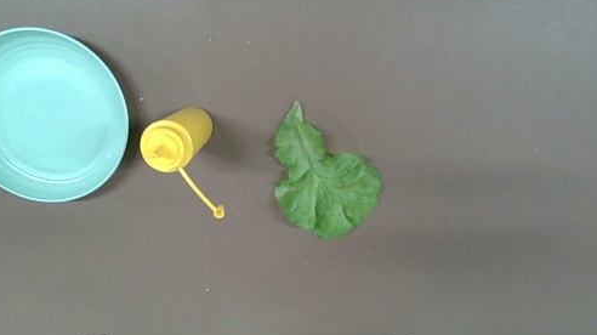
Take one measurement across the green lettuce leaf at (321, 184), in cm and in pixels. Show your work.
True size ≈ 14.0 cm
Endpoints: (275, 146), (362, 218)
Apparent size = √((362 − 275)² + (218 − 146)²) = 113 px
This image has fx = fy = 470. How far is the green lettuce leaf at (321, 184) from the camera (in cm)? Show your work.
Distance = focal length × true size ÷ apparent size = 470 × 14.0 ÷ 113 = 58.2 cm
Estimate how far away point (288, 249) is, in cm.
59.9
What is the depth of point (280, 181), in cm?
57.4
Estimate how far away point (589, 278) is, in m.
0.609
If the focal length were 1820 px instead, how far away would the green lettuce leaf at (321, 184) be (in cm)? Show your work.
Distance = focal length × true size ÷ apparent size = 1820 × 14.0 ÷ 113 = 225.5 cm
